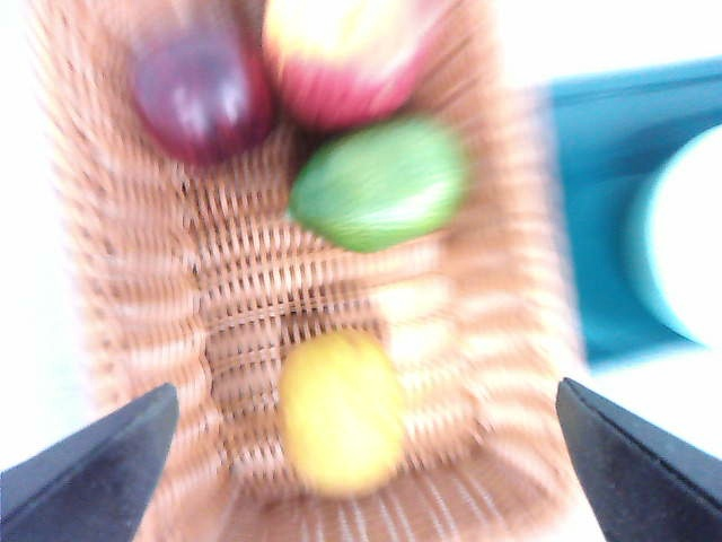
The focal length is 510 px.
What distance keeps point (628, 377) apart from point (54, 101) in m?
0.311

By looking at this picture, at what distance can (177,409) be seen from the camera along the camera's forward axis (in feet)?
0.407

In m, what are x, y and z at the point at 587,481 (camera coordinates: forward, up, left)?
(0.108, -0.044, -0.046)

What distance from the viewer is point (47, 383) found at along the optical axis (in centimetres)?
25.9

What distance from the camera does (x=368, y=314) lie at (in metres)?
0.266

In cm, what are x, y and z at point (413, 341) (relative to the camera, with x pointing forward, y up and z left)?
(26.8, -3.7, -2.3)

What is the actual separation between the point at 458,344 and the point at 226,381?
12.1 centimetres

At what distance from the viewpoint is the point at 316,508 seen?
249 mm

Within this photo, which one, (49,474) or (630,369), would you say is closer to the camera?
(49,474)

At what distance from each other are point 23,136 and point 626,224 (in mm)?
327

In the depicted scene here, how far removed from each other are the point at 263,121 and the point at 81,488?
175 millimetres

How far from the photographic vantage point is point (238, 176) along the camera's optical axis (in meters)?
0.264

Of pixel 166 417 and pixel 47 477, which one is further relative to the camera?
pixel 166 417

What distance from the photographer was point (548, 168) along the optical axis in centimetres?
28.8

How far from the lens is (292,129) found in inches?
10.45

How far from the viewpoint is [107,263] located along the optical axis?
20.8 cm

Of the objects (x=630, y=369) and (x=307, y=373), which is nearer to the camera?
(x=307, y=373)

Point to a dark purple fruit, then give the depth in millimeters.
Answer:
(201, 90), 207 millimeters
